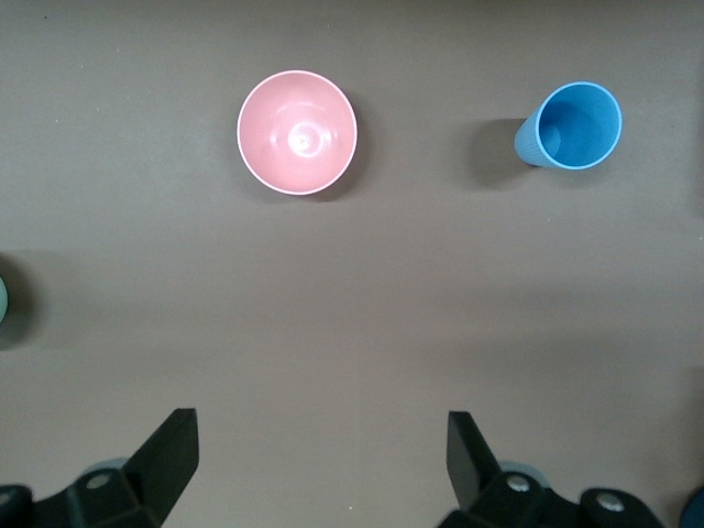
width across the pink bowl = 134 mm
